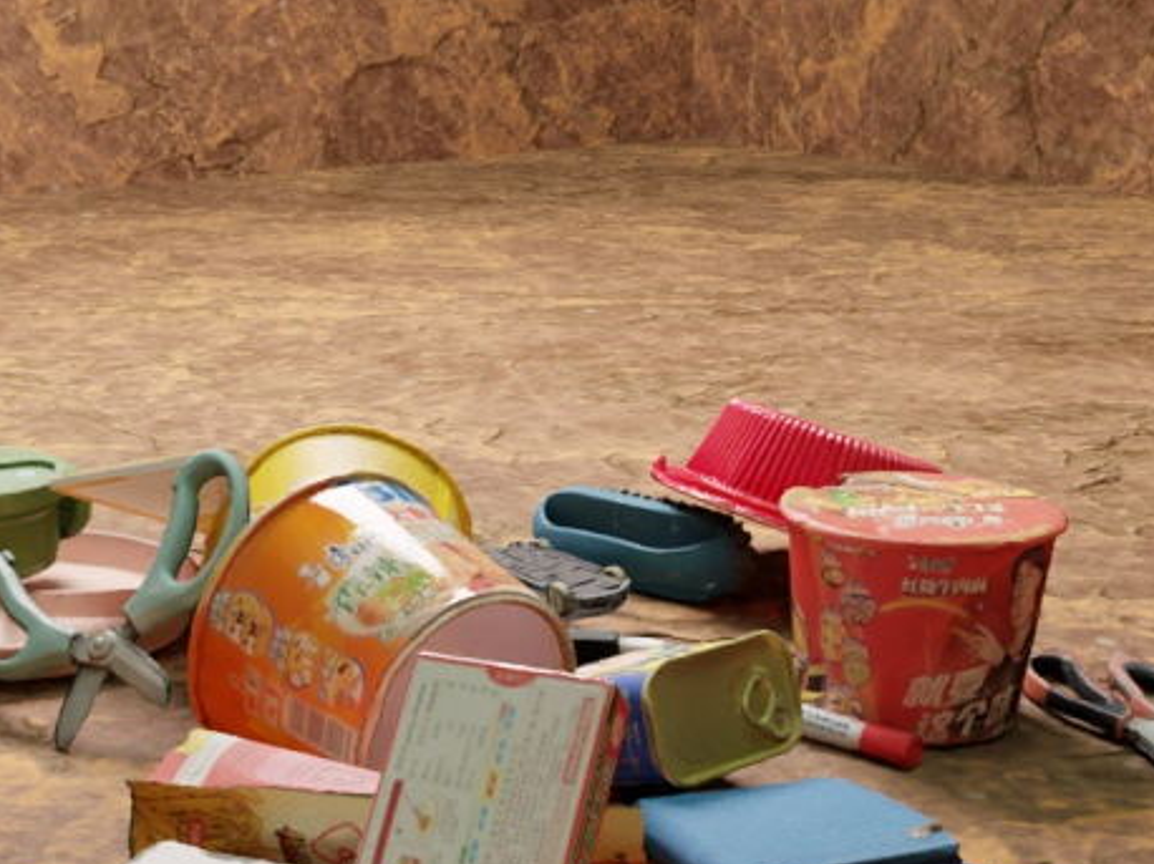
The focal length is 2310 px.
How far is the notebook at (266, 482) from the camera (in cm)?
129.7
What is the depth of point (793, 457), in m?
1.326
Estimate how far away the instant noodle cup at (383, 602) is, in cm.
101.4
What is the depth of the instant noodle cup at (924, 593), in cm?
114.5
